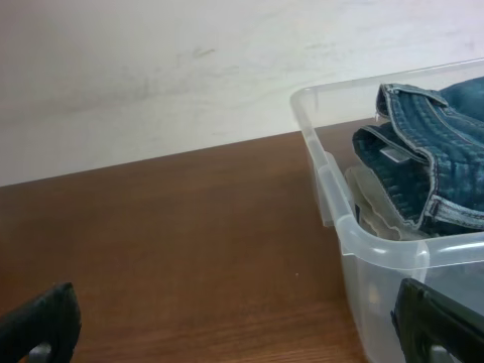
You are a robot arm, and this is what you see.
the jeans at <461, 151> distance from fingertips - 7.4 inches
